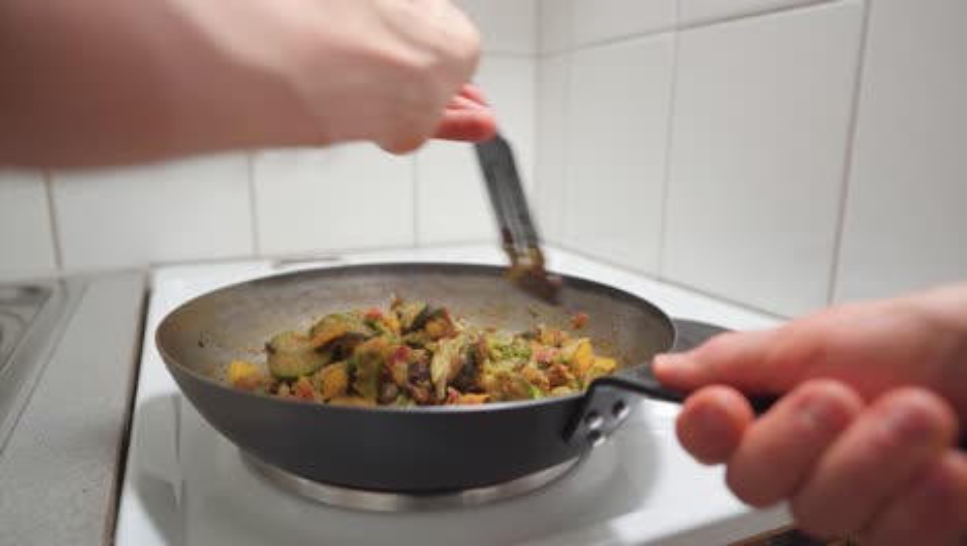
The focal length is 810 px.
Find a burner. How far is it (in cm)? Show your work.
Location: (399, 497)
Endpoints: (246, 464), (565, 472)
Size in the image = √((565 - 246)² + (472 - 464)²) = 319 px
Real size ≈ 17.3 cm
Depth = focal length · real size / size in the image = 810 · 17.3 / 319 = 43.9 cm
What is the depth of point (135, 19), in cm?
28.8
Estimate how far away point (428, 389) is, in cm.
50.4
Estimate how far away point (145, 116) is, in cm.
30.0
